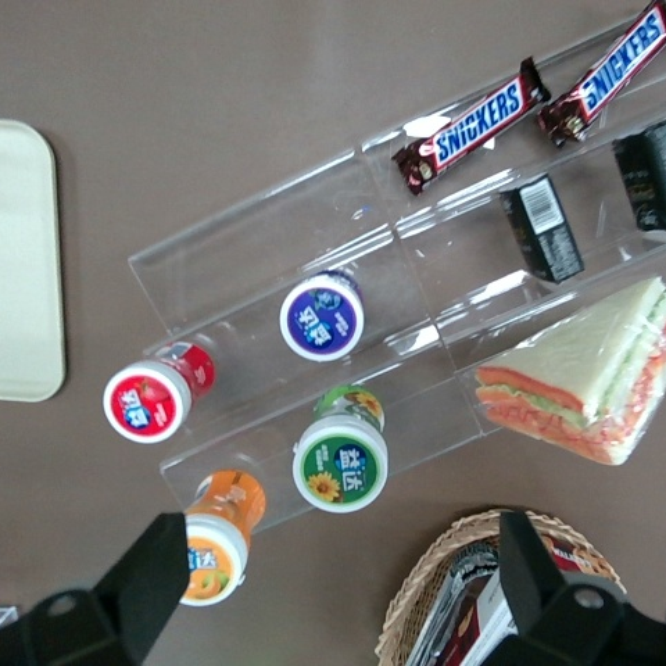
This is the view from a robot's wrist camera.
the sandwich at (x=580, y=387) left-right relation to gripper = Right.
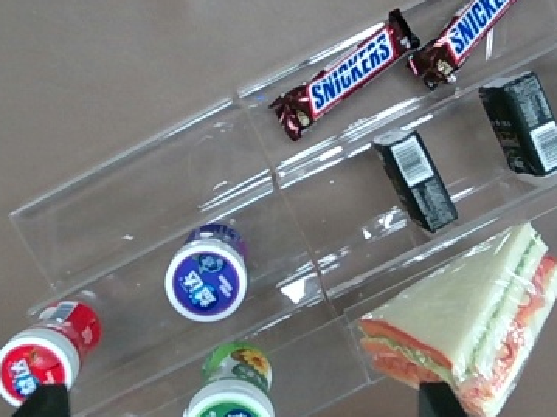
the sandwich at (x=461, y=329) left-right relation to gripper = Right.
